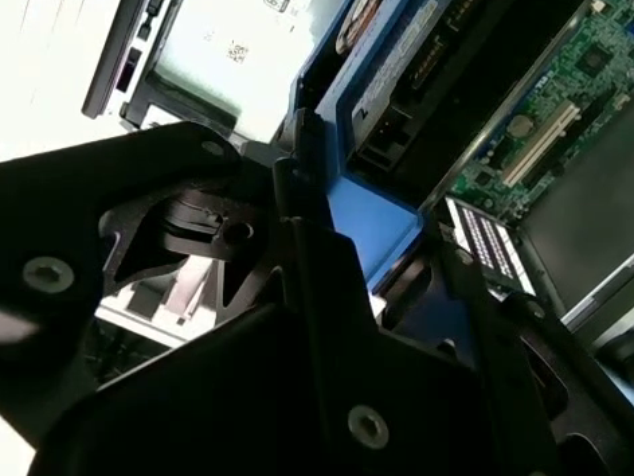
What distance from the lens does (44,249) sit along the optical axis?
0.233ft

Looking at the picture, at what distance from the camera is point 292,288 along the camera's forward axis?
0.285ft

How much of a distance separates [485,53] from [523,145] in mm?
361

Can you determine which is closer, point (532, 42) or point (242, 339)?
point (242, 339)

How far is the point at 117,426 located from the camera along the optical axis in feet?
0.197

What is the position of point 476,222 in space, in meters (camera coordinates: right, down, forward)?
(0.139, -0.014, 0.462)

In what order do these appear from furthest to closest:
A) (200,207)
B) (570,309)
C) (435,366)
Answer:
1. (570,309)
2. (200,207)
3. (435,366)

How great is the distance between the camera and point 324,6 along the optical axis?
263 mm

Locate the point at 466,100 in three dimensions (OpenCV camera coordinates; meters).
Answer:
(0.035, -0.033, 0.123)

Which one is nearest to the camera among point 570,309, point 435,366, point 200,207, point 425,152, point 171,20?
point 435,366

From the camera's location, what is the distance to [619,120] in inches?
16.77

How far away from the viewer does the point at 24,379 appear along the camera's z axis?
67 mm

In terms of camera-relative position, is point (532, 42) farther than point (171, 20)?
No

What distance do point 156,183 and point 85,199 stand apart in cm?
1.4

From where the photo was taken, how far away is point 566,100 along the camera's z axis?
424 mm

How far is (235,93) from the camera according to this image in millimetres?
292

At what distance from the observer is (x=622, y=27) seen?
1.292 feet

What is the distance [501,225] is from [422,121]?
38.9cm

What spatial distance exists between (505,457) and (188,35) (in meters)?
0.259

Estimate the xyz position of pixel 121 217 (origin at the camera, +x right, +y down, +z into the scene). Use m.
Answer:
(-0.032, -0.004, 0.088)

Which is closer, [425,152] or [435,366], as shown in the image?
[435,366]

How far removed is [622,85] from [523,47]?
1.225 feet

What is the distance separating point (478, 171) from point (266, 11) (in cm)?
27.0
